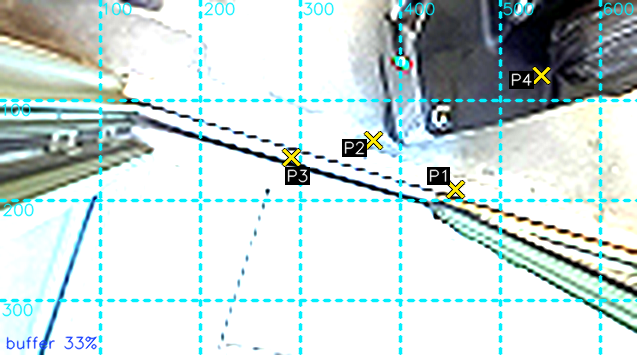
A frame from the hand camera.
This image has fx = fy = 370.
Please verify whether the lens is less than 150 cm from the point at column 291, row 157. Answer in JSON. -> {"result": true}
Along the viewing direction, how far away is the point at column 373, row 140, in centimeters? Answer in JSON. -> {"result_cm": 114.5}
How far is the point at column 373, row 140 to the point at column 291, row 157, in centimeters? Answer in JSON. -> {"result_cm": 25.9}
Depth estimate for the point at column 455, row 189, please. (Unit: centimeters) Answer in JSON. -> {"result_cm": 122.6}
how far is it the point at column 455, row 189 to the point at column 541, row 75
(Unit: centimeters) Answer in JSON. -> {"result_cm": 49.5}
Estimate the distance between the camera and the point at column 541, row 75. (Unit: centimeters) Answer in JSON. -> {"result_cm": 81.5}
